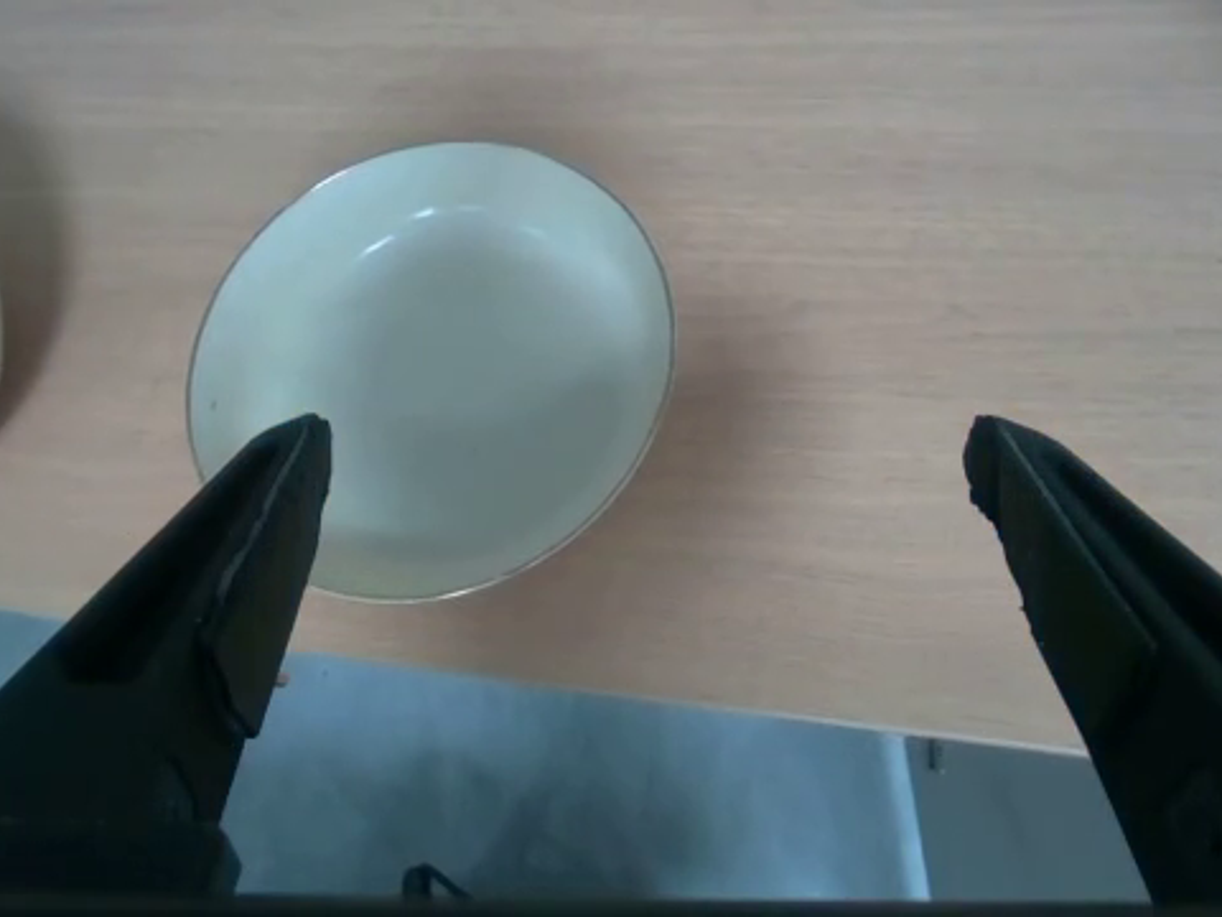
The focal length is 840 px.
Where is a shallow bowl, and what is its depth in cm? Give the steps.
Position in the image: (428, 370)
Opposite edges: (275, 214), (597, 515)
Span in the image = sqrt((597 - 275)**2 + (515 - 214)**2) = 441 px
Actual span ~ 12.4 cm
Depth = focal length * actual span / span in the image = 840 * 12.4 / 441 = 23.6 cm
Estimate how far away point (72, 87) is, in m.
0.298
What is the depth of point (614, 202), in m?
0.230
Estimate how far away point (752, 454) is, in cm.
21.7
